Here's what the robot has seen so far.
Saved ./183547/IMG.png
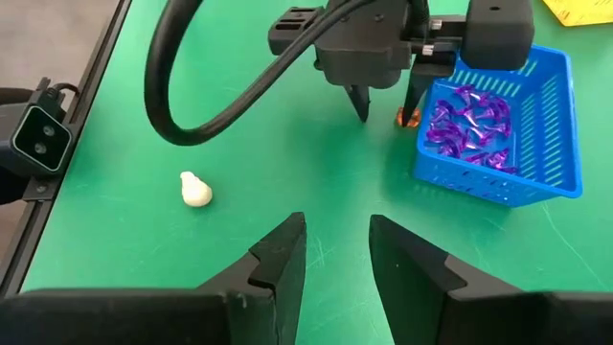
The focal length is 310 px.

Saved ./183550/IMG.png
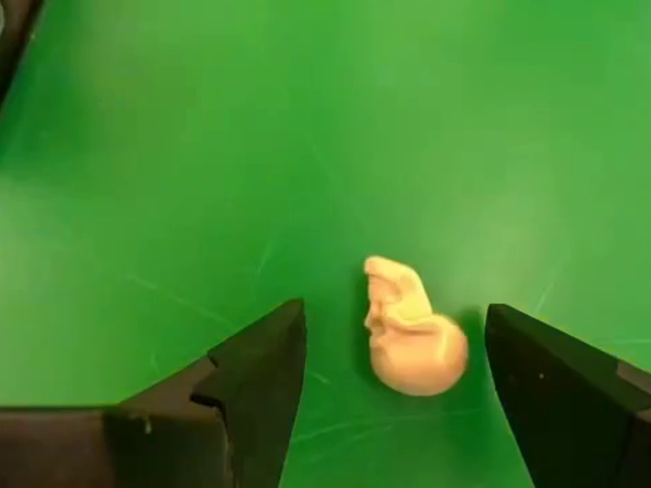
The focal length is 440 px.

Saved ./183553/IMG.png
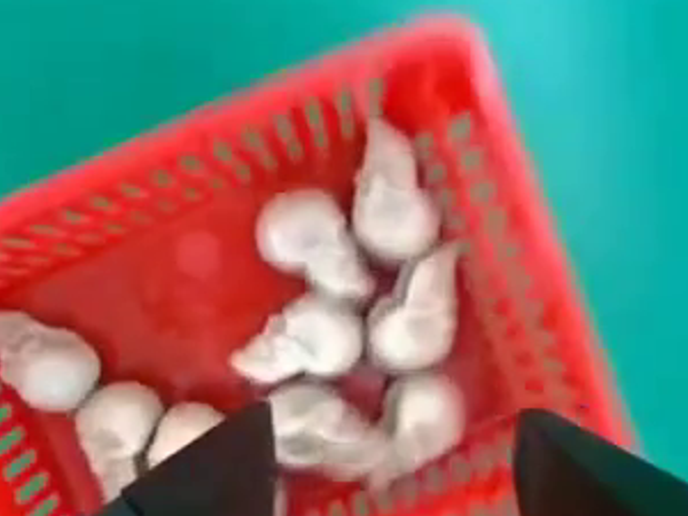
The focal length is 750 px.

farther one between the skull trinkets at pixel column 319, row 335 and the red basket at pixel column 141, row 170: the skull trinkets
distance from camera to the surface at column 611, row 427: 0.140 meters
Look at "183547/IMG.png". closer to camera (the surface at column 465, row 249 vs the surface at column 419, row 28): the surface at column 419, row 28
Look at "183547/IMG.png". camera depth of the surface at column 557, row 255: 0.239 meters
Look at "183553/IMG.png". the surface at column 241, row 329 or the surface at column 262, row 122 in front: the surface at column 262, row 122
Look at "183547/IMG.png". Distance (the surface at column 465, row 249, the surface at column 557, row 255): 0.072 meters
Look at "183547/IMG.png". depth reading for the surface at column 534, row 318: 0.036 meters
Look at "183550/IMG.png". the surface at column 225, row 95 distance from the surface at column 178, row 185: 0.029 meters
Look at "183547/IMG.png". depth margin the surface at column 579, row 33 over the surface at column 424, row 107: 0.118 meters
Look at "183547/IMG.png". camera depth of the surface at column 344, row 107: 0.315 meters
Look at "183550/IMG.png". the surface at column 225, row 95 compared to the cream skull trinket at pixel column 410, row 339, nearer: the cream skull trinket at pixel column 410, row 339
